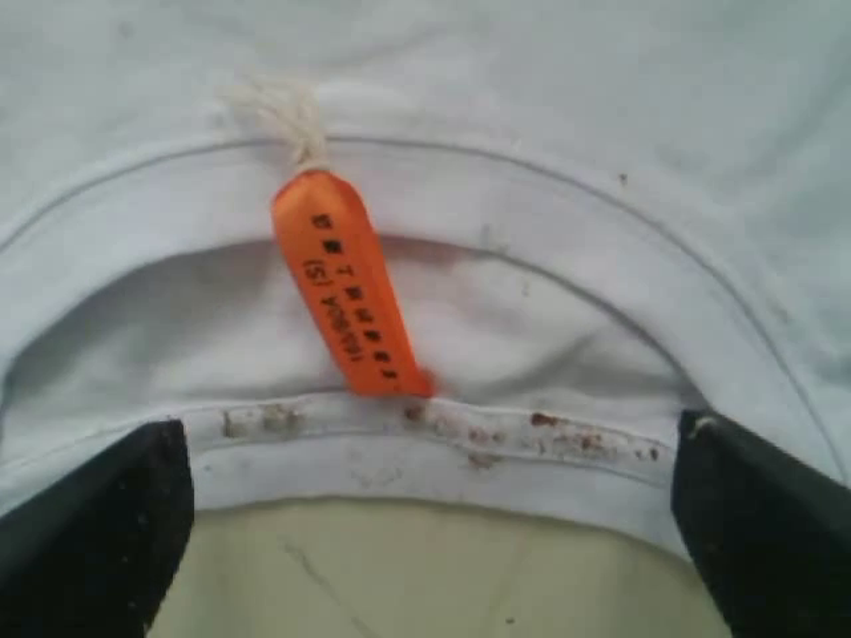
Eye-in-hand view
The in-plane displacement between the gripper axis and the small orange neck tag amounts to 0.02 metres left and 0.03 metres up.
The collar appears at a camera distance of 0.15 metres.
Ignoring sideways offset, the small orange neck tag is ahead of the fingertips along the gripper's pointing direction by 0.01 metres.
